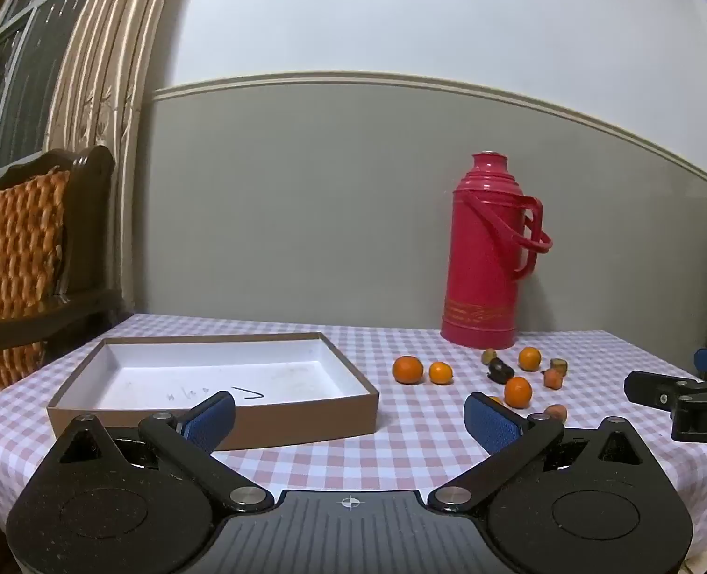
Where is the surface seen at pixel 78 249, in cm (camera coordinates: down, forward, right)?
(-9.2, 57.1, -58.3)

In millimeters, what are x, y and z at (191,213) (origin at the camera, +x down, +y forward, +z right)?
(-173, 726, -368)

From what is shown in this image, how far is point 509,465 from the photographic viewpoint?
0.066 metres

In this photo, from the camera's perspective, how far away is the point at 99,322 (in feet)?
1.997

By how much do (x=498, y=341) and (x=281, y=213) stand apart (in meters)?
0.509

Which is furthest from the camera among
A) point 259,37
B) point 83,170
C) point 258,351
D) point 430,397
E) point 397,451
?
point 259,37

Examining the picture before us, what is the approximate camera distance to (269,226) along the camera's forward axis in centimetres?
73.2

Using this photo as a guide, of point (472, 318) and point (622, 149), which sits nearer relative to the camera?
point (472, 318)

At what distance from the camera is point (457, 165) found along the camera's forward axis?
71.2cm

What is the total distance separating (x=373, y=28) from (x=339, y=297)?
26.12 inches

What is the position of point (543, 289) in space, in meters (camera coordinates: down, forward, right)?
(0.000, 0.749, 0.454)

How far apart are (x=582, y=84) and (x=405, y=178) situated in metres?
0.616

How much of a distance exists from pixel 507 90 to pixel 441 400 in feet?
2.376

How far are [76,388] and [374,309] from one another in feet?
1.942

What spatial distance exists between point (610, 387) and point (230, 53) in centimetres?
105.3

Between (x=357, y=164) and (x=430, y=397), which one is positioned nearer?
(x=430, y=397)

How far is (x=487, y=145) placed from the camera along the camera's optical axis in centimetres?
70.4

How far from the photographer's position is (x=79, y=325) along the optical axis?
0.537 meters

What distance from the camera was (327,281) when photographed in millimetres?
749

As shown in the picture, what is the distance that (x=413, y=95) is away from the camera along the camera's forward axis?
27.13 inches

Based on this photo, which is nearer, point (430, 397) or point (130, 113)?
point (430, 397)

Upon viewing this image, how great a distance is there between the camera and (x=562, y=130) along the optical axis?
0.694 meters

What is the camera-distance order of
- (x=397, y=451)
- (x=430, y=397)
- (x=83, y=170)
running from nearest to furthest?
(x=397, y=451), (x=430, y=397), (x=83, y=170)
